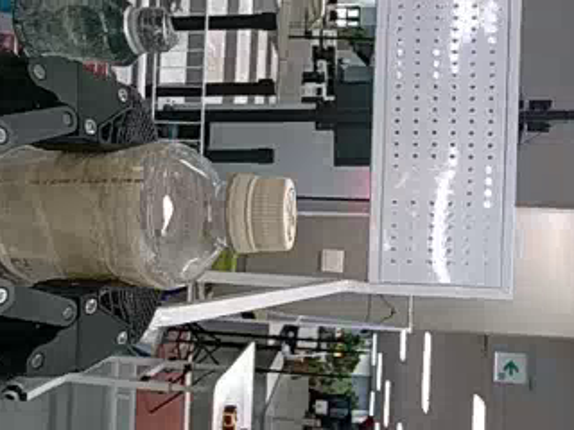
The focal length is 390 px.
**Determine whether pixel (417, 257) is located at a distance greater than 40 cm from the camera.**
yes

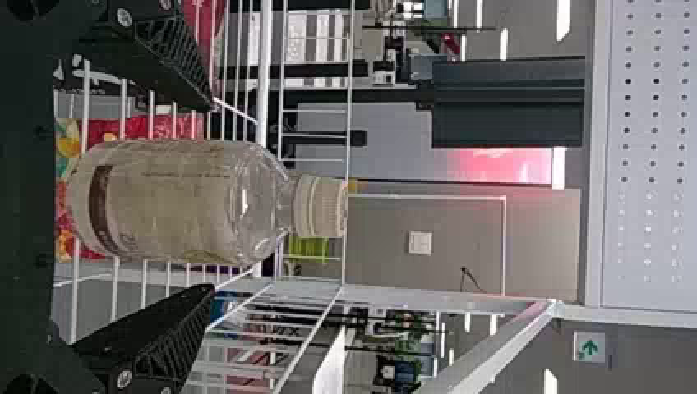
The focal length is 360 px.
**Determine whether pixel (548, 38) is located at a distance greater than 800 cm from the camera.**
no

